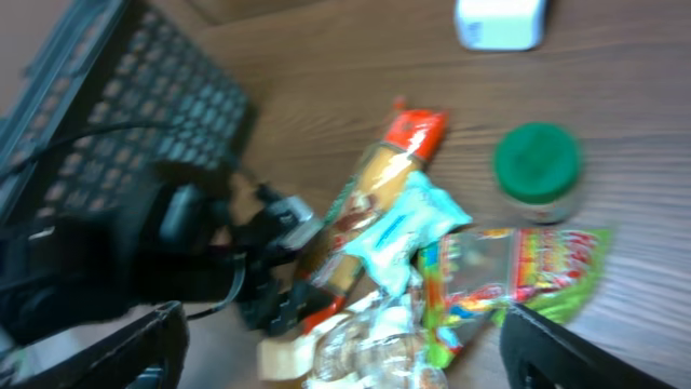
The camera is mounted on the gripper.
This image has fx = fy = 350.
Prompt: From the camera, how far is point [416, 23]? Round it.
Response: About 52 cm

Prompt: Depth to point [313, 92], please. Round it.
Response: About 60 cm

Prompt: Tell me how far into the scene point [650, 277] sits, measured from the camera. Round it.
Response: About 28 cm

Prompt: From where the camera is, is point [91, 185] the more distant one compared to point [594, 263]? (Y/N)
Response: Y

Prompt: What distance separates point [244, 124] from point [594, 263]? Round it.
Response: About 55 cm

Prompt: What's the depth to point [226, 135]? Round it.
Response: About 60 cm

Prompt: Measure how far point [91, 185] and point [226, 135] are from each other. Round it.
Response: About 21 cm

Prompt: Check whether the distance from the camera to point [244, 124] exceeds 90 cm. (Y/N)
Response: N

